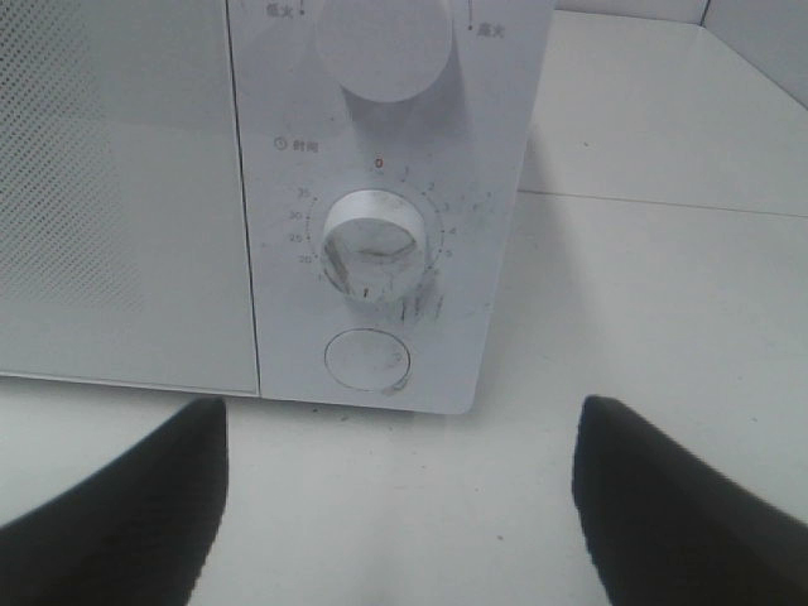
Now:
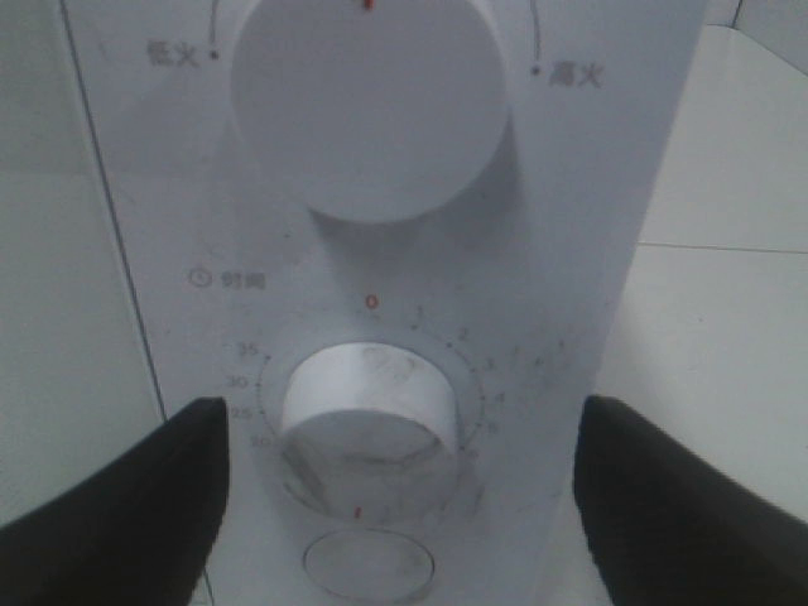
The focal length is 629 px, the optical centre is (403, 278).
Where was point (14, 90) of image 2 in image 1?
[193, 26]
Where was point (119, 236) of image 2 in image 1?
[237, 116]
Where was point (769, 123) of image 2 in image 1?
[716, 108]
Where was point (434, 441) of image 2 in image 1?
[412, 241]
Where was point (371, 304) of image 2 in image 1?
[378, 165]
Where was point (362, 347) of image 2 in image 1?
[372, 191]
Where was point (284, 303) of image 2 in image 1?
[328, 162]
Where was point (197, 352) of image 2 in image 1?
[273, 194]
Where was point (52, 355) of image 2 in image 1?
[185, 194]
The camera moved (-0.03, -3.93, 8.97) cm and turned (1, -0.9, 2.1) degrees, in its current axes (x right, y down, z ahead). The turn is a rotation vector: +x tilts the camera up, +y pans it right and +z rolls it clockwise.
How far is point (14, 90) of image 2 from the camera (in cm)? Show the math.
Match in image 1: (193, 26)
Lens distortion: small
Without the rotation = (193, 26) rotated by (-1, 0.9, -2.1) degrees = (197, 47)
Shift in x = 197 - 14 = 183 px
Pixels from centre = 197 - 403 = -206 px
Depth = (focal length * move right - pixels from centre * move ahead) / shift = (629 * (-0.03) - (-206) * 8.97) / 183 = (-18.87 - (-1847.82)) / 183 = 1828.95 / 183 = 10.0 cm
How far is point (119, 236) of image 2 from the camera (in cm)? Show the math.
Match in image 1: (237, 116)
Lens distortion: small
Without the rotation = (237, 116) rotated by (-1, 0.9, -2.1) degrees = (243, 134)
Shift in x = 243 - 119 = 124 px
Pixels from centre = 243 - 403 = -160 px
Depth = (focal length * move right - pixels from centre * move ahead) / shift = (629 * (-0.03) - (-160) * 8.97) / 124 = (-18.87 - (-1435.2)) / 124 = 1416.33 / 124 = 11.4 cm
